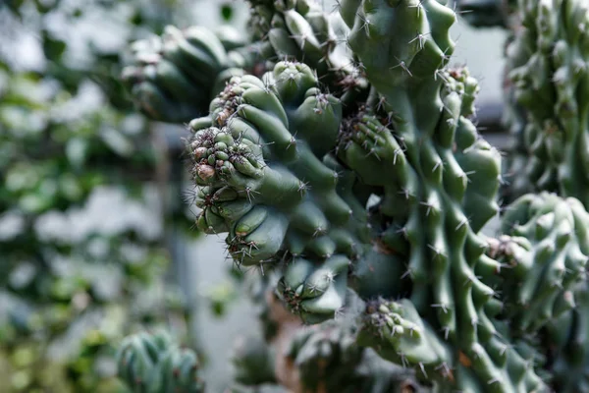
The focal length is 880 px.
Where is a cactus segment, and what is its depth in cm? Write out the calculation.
Position in the image: (280, 184)
Edge pixels: (244, 76), (323, 319)
Apparent span = √((323 - 244)² + (319 - 76)²) = 256 px
Real span ≈ 19.3 cm
Distance = focal length × real span / apparent span = 880 × 19.3 / 256 = 66.3 cm
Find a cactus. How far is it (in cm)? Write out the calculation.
Position in the image: (179, 73)
Edge pixels: (131, 91), (255, 45)
Apparent span = √((255 - 131)² + (91 - 45)²) = 132 px
Real span ≈ 12.8 cm
Distance = focal length × real span / apparent span = 880 × 12.8 / 132 = 85.3 cm
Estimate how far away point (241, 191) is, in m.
0.625
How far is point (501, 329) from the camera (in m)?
0.769
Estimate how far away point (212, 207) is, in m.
0.634
